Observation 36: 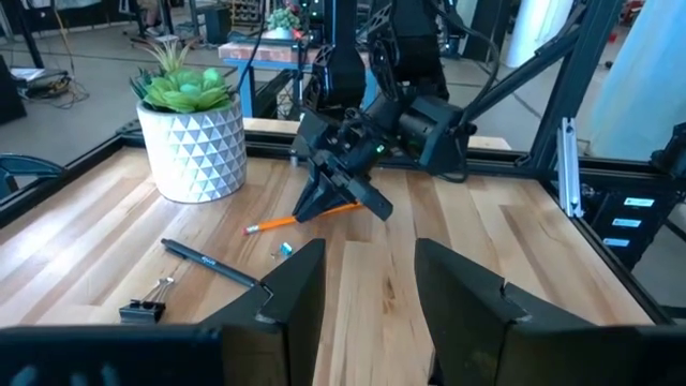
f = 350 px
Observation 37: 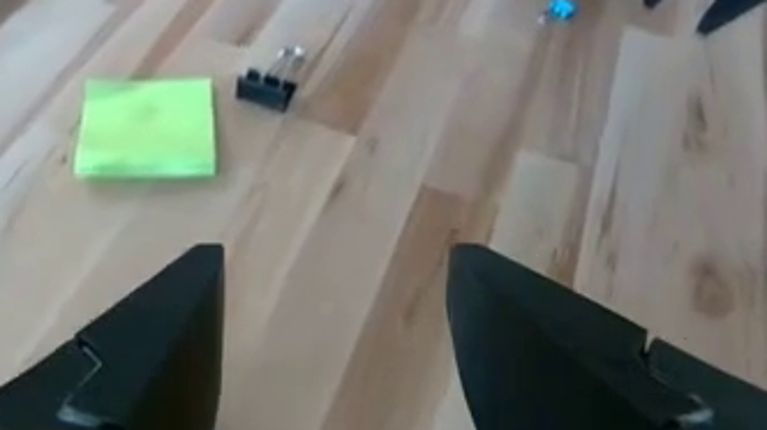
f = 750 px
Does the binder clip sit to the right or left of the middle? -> left
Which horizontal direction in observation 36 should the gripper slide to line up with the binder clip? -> left
